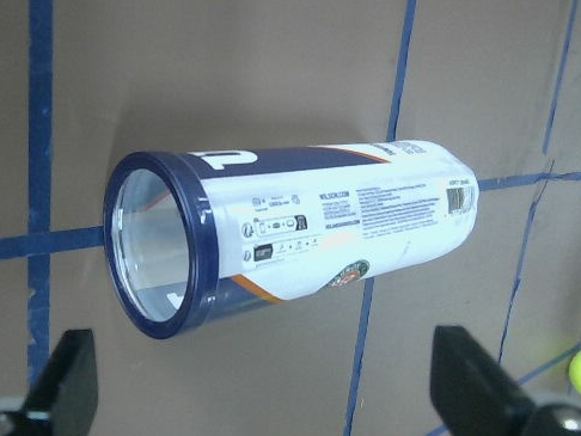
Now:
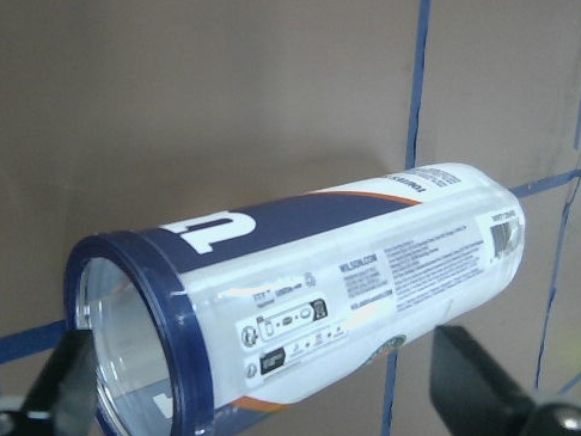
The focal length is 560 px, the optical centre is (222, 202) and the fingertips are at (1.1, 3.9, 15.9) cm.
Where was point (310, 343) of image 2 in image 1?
[292, 246]
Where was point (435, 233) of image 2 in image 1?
[399, 185]
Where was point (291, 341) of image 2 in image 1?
[278, 241]
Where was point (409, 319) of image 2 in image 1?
[372, 248]
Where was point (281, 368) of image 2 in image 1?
[269, 260]
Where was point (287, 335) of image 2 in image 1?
[275, 235]
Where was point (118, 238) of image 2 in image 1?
[156, 153]
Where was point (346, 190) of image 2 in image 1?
[331, 147]
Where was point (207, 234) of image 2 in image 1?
[221, 159]
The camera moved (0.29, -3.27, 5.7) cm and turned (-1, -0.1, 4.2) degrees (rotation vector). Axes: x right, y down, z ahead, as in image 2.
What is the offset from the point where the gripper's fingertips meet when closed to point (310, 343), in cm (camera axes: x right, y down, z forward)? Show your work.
In image 1: (292, 246)
Lens distortion: small
Corrected for the turn = (292, 246) rotated by (1, 0.1, -4.2) degrees = (296, 231)
Disparity in y = 231 - 343 = -112 px
Pixels from centre = 231 - 202 = 29 px
Depth = (focal length * move down - pixels from centre * move ahead) / disparity = (560 * (-3.27) - 29 * 5.7) / (-112) = (-1831.2 - 165.3) / (-112) = -1996.5 / (-112) = 17.8 cm
Right of the camera = (x - centre x) * depth / focal length = (310 - 222) * 17.8 / 560 = 2.8 cm
Down from the camera = (y - centre y) * depth / focal length = (343 - 202) * 17.8 / 560 = 4.5 cm
From the fingertips = (right, down, depth) - fingertips = (2.8, 4.5, 17.8) - (1.1, 3.9, 15.9) = (1.7, 0.6, 1.9) cm
If I closed now, would that point be between the fingertips? no
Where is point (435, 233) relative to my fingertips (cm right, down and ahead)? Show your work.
In image 1: (399, 185)
Lens distortion: small
Corrected for the turn = (399, 185) rotated by (1, 0.1, -4.2) degrees = (398, 162)
Disparity in y = 162 - 233 = -71 px
Pixels from centre = 162 - 202 = -40 px
Depth = (focal length * move down - pixels from centre * move ahead) / disparity = (560 * (-3.27) - (-40) * 5.7) / (-71) = (-1831.2 - (-228)) / (-71) = -1603.2 / (-71) = 22.6 cm
Right of the camera = (x - centre x) * depth / focal length = (435 - 222) * 22.6 / 560 = 8.6 cm
Down from the camera = (y - centre y) * depth / focal length = (233 - 202) * 22.6 / 560 = 1.3 cm
From the fingertips = (right, down, depth) - fingertips = (8.6, 1.3, 22.6) - (1.1, 3.9, 15.9) = (7.5, -2.6, 6.7) cm
If I closed now, would that point be between the fingertips? no
